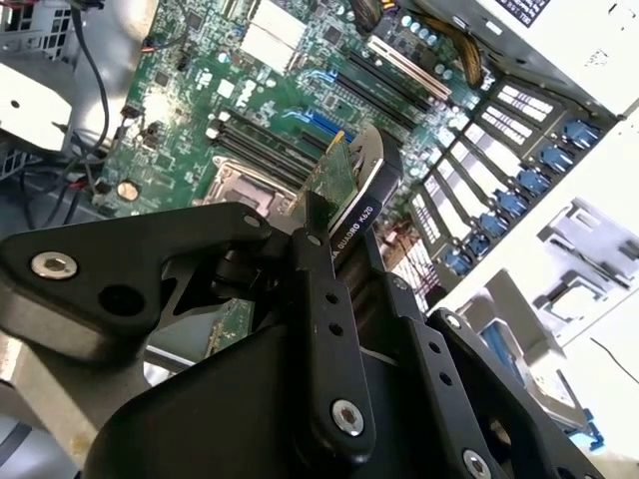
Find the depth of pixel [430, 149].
15.3 inches.
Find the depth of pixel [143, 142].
15.1 inches.
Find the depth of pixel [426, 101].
14.3 inches.
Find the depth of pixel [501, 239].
10.6 inches.
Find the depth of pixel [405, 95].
14.0 inches.
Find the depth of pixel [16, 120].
11.5 inches.
